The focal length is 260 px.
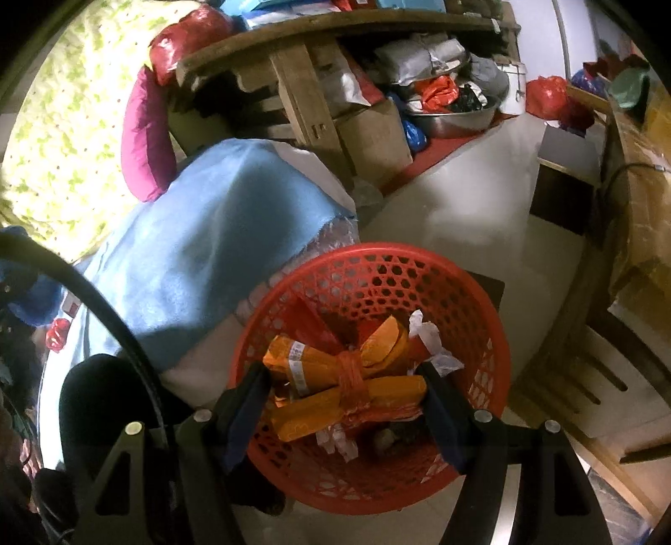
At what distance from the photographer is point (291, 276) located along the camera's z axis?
0.269m

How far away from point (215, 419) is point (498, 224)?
820 mm

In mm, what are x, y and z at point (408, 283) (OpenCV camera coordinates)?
(73, -13, 267)

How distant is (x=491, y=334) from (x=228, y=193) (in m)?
0.321

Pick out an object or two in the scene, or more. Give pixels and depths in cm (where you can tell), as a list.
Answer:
- metal bowl [457, 118]: 86.4 cm
- dark-clothed knee [100, 403]
- red mesh basket [377, 260]

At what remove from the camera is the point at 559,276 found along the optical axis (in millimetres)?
491

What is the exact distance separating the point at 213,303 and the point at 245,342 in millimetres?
59

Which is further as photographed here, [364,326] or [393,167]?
[393,167]

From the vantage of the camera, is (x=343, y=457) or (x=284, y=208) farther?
(x=284, y=208)

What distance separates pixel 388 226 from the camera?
779 mm

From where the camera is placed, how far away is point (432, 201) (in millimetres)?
786

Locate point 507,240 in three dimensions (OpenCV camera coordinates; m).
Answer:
(0.478, -0.158, 0.612)

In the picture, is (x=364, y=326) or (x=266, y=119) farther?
(x=266, y=119)

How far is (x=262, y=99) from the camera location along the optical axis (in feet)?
2.124

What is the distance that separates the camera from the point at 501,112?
1016 mm

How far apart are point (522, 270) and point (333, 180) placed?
526mm

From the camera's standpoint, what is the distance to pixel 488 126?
0.932 metres

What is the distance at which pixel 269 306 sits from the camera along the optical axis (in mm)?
263
